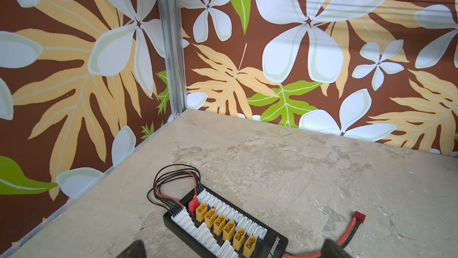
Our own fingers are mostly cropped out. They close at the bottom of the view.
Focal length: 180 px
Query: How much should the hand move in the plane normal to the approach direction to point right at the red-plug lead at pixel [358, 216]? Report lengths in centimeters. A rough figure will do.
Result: Right by 17cm, down by 10cm.
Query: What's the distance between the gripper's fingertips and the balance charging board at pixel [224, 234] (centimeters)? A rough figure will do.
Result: 11cm.
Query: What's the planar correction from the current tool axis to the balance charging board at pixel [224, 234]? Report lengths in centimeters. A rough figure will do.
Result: Left by 1cm, down by 8cm.
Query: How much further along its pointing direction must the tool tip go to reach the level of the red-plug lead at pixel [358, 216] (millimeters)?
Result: 119mm.
